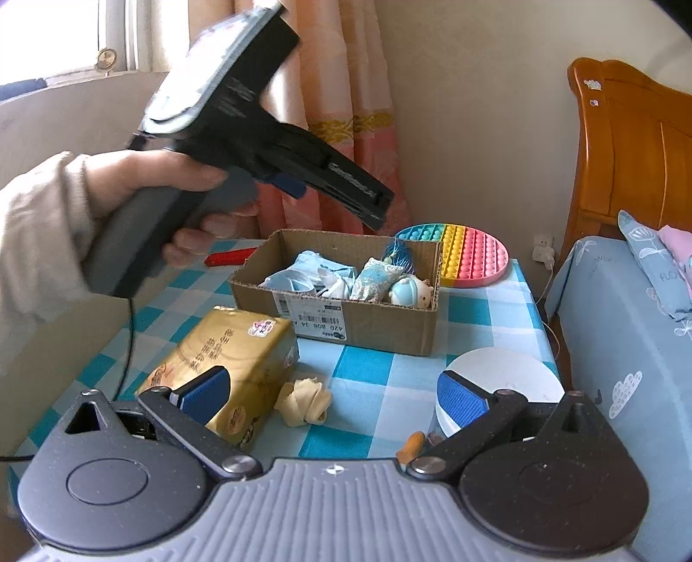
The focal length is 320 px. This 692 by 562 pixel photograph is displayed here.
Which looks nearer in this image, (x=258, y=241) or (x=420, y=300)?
(x=420, y=300)

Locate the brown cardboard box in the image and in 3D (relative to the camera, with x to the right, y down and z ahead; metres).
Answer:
[368,318], at (0.032, 0.021, 0.314)

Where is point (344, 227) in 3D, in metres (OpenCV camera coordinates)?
(0.021, -0.159, 0.729)

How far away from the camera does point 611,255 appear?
2.202 feet

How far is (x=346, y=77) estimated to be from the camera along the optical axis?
55.1cm

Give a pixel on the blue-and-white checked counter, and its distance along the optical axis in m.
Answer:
[368, 372], 0.315 m

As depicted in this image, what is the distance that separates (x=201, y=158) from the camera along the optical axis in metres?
0.141

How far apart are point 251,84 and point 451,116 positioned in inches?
40.84

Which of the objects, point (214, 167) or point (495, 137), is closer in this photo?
point (214, 167)

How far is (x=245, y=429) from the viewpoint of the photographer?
235 mm

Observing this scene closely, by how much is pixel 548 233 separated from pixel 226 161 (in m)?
1.243

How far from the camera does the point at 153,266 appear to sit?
0.537 ft

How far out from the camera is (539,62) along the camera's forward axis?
690mm

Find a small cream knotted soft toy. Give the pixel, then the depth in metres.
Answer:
(305, 400), 0.245 metres

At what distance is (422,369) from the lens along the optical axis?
12.25 inches

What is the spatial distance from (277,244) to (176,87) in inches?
12.72

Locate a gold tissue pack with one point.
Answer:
(229,363)

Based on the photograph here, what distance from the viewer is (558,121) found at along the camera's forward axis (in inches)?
30.91

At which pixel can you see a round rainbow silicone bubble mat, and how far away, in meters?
[467, 255], 0.475 meters

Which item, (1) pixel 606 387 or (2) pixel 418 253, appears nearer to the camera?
(2) pixel 418 253

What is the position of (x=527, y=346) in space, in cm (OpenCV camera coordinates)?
(21.7, 5.7, 31.6)

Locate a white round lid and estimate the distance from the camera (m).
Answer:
(506,376), 0.203 m

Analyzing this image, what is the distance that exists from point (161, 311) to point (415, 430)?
38.7 cm
